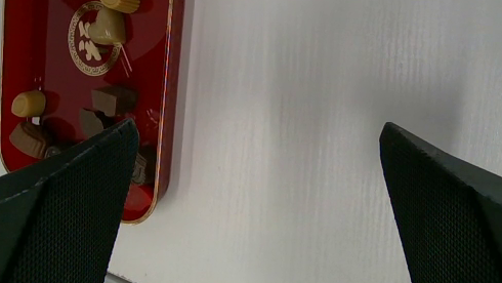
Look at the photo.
Operator: Sorting detections by x descending, would the red tray at 41,57 come after or before an object sitting exactly at the image centre?
Robot: after
Operator: From the camera's own point of view, is the red tray at 41,57 toward its left or right?
Robot: left
